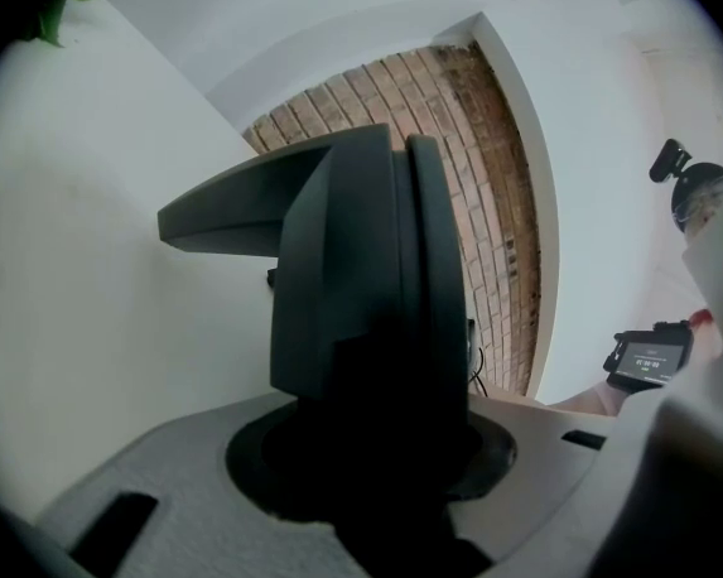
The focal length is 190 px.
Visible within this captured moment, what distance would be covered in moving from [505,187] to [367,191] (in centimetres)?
72.7

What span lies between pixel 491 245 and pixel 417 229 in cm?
71.1

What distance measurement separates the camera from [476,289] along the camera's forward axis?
0.682 metres

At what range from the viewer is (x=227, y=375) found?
14.3cm

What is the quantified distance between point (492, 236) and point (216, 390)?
31.61 inches

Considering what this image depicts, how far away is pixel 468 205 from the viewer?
1.786ft

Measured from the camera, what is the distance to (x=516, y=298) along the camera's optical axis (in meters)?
0.714

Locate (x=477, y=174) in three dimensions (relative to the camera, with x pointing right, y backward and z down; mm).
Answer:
(372, -500, -371)

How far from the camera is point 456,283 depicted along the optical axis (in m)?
0.066

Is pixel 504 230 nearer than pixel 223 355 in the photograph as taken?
No

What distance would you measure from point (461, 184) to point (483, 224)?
16.1cm

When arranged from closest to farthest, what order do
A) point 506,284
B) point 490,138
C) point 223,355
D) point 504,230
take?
point 223,355, point 490,138, point 504,230, point 506,284

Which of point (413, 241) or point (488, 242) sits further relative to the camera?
point (488, 242)

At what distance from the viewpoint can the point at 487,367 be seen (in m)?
0.909

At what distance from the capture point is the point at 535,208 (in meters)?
0.513

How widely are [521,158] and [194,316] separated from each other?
90.8 cm

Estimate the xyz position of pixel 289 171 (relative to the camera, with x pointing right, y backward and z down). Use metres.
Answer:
(-0.039, -0.091, -0.064)

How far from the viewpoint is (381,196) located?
0.075 meters

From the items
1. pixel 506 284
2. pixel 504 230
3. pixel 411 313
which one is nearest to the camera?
pixel 411 313

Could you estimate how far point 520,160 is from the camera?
0.466m

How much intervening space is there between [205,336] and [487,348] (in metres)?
1.081

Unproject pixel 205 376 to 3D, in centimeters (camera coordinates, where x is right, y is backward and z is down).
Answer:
(-12.5, -12.0, 7.0)

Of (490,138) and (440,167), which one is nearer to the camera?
(440,167)
